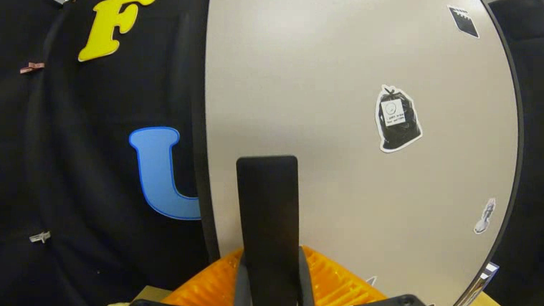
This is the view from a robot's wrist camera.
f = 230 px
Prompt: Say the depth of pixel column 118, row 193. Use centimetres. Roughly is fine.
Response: about 54 centimetres

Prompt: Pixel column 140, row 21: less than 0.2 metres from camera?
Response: no

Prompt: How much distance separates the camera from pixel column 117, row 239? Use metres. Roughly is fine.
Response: about 0.55 metres

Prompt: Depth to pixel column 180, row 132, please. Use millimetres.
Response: about 569 millimetres

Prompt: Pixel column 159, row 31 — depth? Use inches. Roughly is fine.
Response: about 22 inches

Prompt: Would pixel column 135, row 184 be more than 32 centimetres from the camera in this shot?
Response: yes

